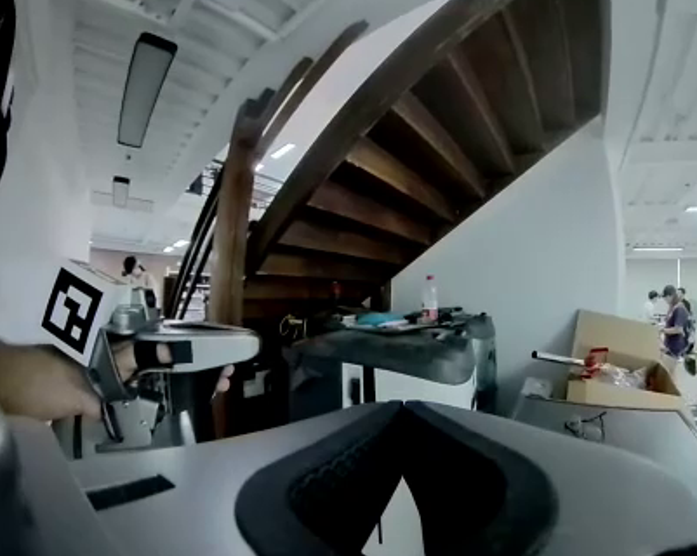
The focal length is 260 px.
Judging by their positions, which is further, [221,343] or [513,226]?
[513,226]

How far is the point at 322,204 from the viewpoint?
125.3 cm

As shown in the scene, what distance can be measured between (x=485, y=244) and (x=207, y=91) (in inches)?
91.46

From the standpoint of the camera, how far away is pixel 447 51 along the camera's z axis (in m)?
0.68

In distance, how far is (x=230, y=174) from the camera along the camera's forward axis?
1.42 metres

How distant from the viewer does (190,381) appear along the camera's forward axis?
0.24 meters

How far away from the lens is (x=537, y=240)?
1489mm

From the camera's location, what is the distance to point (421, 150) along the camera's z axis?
116.5cm

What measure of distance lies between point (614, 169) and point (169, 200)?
5165 mm

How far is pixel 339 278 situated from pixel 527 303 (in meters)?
1.37

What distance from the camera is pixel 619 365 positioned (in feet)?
3.21

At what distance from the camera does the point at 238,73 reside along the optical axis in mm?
1425

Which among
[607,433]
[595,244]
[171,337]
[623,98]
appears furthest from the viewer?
[595,244]

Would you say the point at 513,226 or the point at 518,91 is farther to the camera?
the point at 513,226

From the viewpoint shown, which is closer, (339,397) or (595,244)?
(339,397)

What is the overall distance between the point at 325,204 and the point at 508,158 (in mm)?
1204

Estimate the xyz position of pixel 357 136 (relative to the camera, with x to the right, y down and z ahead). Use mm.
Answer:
(16, -537, 927)

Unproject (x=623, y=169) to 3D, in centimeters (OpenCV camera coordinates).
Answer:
(236.0, -98.3, 140.5)

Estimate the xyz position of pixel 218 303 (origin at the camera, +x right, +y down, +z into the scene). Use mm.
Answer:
(-712, 136, 1413)

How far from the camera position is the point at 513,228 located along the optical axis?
1598 millimetres

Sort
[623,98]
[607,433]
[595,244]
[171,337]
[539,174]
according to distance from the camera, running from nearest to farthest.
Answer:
[171,337], [607,433], [623,98], [595,244], [539,174]

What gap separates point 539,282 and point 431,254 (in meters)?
0.86

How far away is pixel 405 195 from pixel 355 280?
87.3cm
